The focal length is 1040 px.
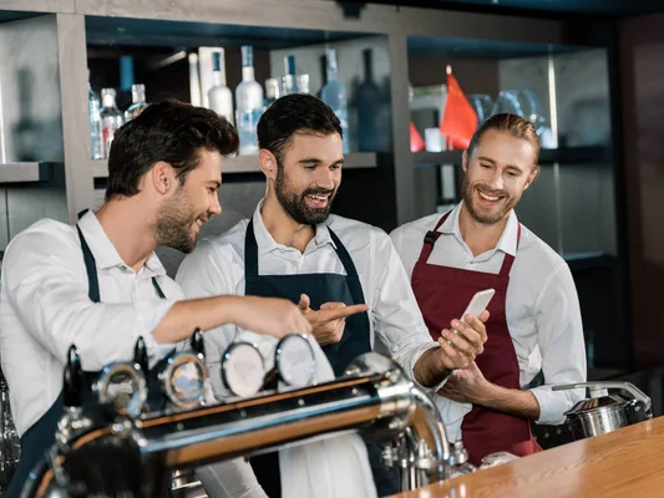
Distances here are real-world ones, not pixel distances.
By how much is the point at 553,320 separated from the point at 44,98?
1.52 metres

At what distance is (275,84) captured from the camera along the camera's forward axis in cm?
346

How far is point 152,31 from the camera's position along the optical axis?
3.24 m

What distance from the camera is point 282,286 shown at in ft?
8.10

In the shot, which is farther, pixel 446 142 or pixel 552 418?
pixel 446 142

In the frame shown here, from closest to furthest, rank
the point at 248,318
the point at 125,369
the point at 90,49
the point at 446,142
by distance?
the point at 125,369 < the point at 248,318 < the point at 90,49 < the point at 446,142

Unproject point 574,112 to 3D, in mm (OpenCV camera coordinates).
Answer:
(1054, -592, 4515)

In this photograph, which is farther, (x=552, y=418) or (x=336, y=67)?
(x=336, y=67)

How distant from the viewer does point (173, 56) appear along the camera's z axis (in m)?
3.50

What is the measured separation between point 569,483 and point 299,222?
1025mm

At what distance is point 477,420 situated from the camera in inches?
110

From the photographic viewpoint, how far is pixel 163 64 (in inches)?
137

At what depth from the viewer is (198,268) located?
2.47 metres

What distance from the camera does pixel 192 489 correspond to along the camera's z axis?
116 inches

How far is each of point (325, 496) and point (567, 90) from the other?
10.6ft

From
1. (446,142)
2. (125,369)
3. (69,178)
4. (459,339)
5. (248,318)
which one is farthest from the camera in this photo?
(446,142)

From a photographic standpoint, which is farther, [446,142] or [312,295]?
[446,142]

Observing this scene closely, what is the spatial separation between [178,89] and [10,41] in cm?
71

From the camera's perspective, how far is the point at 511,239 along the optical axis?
2.92 meters

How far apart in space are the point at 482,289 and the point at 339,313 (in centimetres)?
89

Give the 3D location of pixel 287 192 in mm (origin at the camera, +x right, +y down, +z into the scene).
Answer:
(-108, -136, 2495)

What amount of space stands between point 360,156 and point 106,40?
91cm

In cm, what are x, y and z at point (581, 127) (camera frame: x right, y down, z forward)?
(108, -53, 451)
